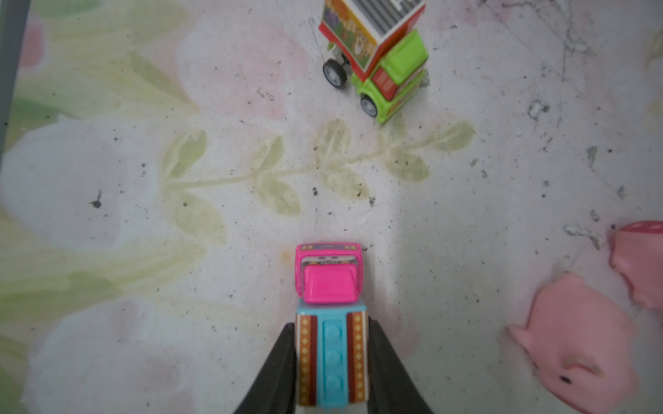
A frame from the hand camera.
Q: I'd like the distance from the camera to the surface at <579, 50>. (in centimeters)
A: ~13.2 centimeters
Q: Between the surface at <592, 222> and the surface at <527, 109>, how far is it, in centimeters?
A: ~6.6 centimeters
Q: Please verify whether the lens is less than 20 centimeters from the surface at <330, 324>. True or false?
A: True
